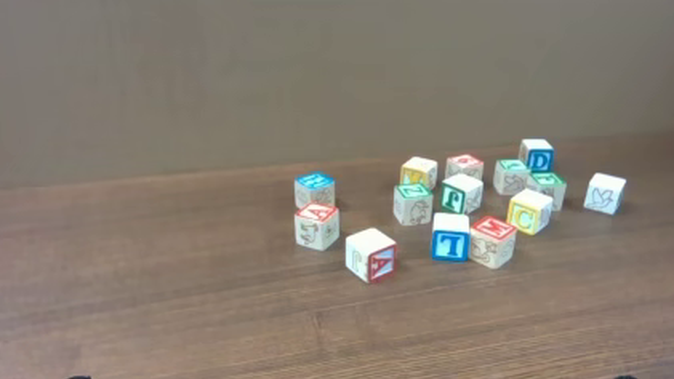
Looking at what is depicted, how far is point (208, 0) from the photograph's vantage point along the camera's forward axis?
53.5 centimetres

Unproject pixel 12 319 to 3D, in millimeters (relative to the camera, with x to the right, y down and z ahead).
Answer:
(-236, 95, 380)

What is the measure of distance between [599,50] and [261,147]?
0.44m

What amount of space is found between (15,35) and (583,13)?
24.29 inches

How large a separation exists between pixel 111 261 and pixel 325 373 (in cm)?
22.5

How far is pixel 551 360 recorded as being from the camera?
0.33m

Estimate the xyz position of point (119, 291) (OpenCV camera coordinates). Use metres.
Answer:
(-0.169, 0.080, 0.407)

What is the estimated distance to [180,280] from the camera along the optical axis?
41.8 centimetres

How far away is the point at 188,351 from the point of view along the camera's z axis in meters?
0.35

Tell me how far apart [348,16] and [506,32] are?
19.3cm

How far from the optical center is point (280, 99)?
594 mm

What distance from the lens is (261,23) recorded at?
1.822 ft

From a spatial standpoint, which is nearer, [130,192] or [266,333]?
[266,333]

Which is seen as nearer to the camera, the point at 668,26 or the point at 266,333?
the point at 266,333

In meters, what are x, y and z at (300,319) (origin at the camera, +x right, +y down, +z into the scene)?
(-0.026, 0.094, 0.373)

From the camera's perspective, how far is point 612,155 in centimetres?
64.8

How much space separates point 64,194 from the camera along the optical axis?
0.56 m

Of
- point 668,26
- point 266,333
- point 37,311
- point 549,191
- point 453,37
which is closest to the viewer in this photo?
point 266,333

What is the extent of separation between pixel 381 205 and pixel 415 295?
152 mm

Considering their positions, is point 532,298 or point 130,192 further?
point 130,192

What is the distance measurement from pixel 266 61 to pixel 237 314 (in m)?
0.30

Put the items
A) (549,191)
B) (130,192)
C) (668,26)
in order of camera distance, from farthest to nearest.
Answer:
(668,26) > (130,192) > (549,191)

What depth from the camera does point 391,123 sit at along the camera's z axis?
25.03 inches
